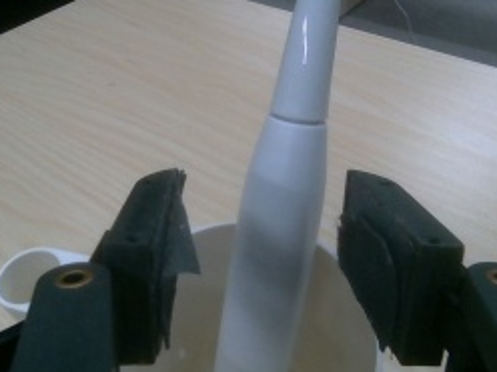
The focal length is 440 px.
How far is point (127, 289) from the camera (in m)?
0.071
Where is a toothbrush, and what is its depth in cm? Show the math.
Position in the image: (279, 215)
Endpoints: (249, 168), (324, 182)
Apparent size = √((324 − 249)² + (182 − 168)²) = 76 px
Actual size ≈ 2.0 cm
Distance = focal length × actual size / apparent size = 440 × 2.0 / 76 = 11.6 cm
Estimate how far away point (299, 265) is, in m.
0.122
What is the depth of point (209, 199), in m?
0.284
